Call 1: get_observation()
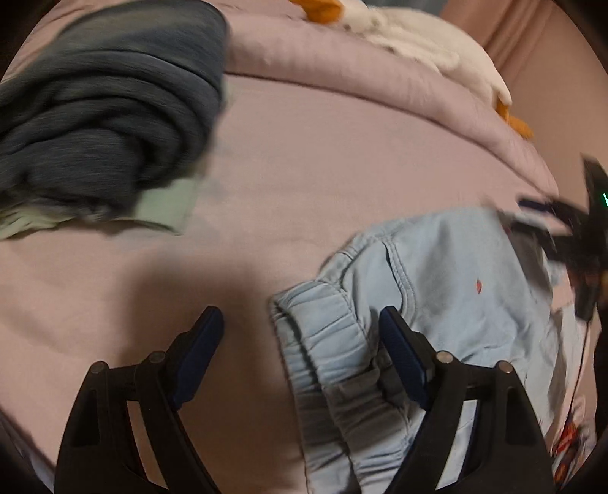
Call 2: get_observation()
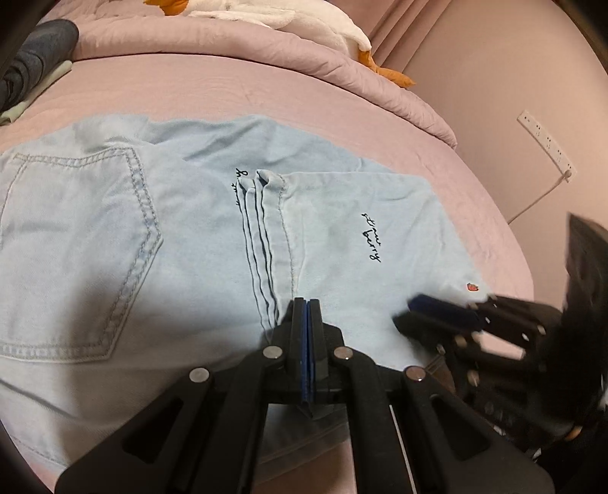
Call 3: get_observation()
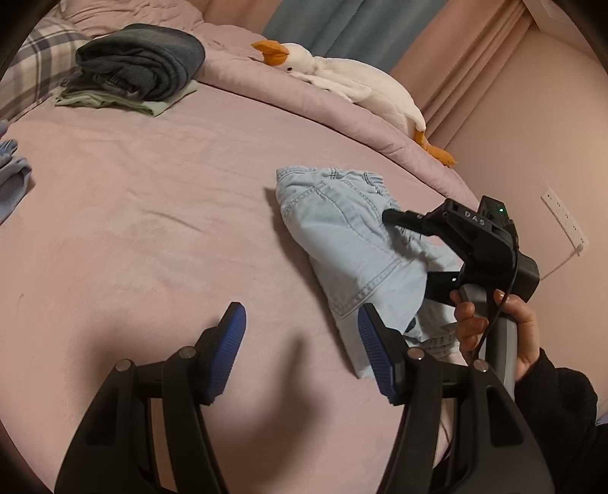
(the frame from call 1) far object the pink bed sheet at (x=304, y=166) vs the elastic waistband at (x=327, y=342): the pink bed sheet
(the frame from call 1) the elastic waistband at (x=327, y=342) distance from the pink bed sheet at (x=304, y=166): 0.13m
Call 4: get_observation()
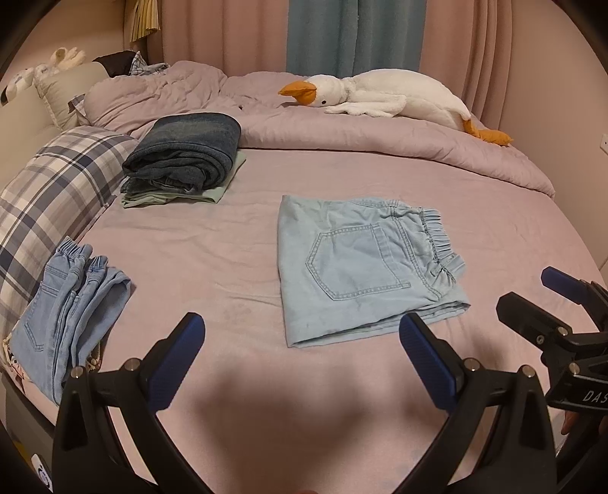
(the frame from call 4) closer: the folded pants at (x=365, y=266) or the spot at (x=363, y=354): the spot at (x=363, y=354)
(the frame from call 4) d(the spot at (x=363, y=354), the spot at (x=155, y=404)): 0.20m
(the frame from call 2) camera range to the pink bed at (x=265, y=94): 0.25m
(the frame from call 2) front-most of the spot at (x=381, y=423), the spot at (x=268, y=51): the spot at (x=381, y=423)
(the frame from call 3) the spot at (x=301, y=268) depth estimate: 0.20m
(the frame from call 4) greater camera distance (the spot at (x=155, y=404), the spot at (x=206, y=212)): the spot at (x=206, y=212)
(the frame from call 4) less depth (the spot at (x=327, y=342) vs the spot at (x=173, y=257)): the spot at (x=327, y=342)
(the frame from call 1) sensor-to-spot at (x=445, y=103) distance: 0.27m
